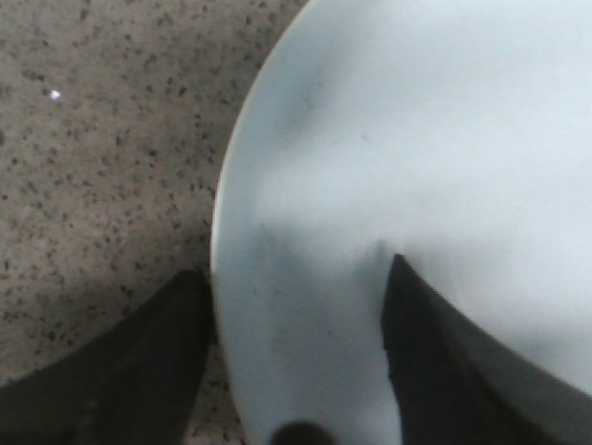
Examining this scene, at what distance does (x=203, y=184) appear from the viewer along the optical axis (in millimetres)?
129

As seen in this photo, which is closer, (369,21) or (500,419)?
(500,419)

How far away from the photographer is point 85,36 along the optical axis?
0.13 metres

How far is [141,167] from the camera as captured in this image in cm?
12.9

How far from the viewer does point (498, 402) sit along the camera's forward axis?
7.0 centimetres

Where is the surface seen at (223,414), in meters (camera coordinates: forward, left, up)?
(0.128, 0.019, -0.051)

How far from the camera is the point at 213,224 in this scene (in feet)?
0.40

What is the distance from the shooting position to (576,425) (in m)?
0.06

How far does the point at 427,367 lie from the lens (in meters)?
0.10

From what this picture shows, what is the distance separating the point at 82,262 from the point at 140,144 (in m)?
0.04

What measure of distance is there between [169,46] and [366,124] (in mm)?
59

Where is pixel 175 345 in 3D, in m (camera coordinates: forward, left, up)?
(0.099, 0.025, -0.025)

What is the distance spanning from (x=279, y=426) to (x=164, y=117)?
8.8cm

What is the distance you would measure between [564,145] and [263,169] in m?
0.08

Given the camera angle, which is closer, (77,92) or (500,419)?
(500,419)

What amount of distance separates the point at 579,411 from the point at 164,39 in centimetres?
12.5

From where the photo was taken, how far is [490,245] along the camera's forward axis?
12.7 cm

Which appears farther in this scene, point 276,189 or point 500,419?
point 276,189

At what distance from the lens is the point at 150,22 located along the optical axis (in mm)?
130

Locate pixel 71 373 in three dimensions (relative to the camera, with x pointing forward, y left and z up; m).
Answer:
(0.075, 0.035, -0.023)

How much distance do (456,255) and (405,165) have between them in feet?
0.09
